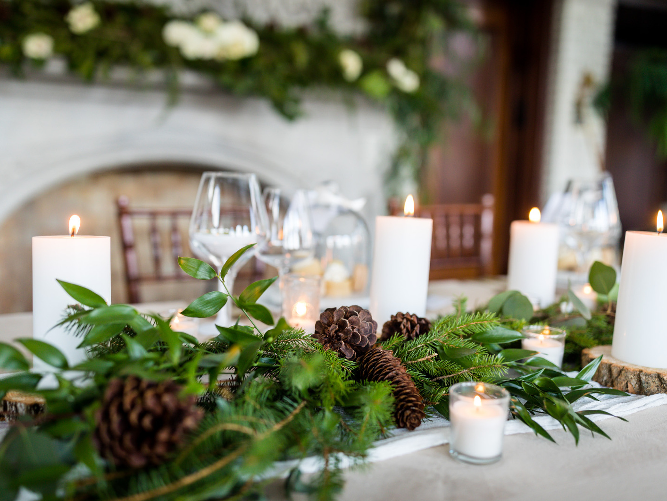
In the real world, the longest dimension of the small tealight candle seen at x=477, y=421 is about seven centimetres.
To fit around the small tealight candle seen at x=477, y=421, the fingers should spread five centimetres.
The distance from the camera to the empty stemmed wine glass seen at x=227, y=224 comes out to ninety-seven centimetres.
The estimated length of the empty stemmed wine glass seen at x=227, y=224 is twenty centimetres.
A gripper closing on the empty stemmed wine glass seen at x=227, y=224 needs an opening of about ten centimetres.
